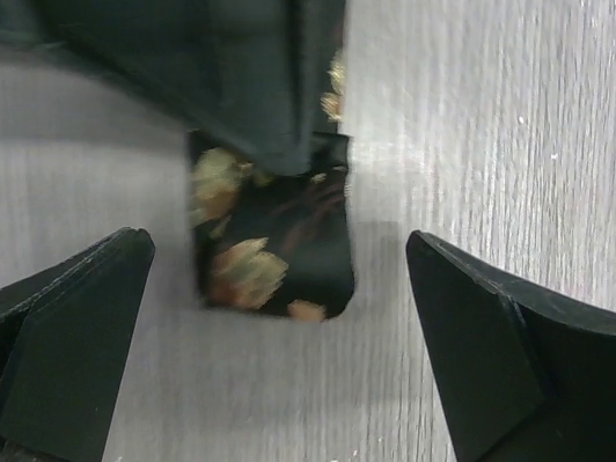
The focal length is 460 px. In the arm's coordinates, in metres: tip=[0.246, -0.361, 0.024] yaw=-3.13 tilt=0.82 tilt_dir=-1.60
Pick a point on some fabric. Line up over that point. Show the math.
Fabric: pixel (272, 244)
Where the gripper would land: (278, 242)
Gap right in the image ~ -0.002 m
Gap up in the image ~ -0.001 m
Image right, in the arm's axes = (cos(yaw), sin(yaw)) = (cos(-3.13), sin(-3.13)) = (-1.000, -0.012)
Image up, in the arm's axes = (-sin(yaw), cos(yaw)) = (0.012, -1.000)
Move = gap right * image right + gap up * image up = -0.002 * (-1.000, -0.012) + (-0.001) * (0.012, -1.000) = (0.002, 0.001) m
Target = tip + move = (0.246, -0.361) + (0.002, 0.001) = (0.248, -0.360) m
Length of the move = sqrt(0.002**2 + 0.001**2) = 0.002 m
Already lined up (within 0.02 m)? 0.002 < 0.02, so yes
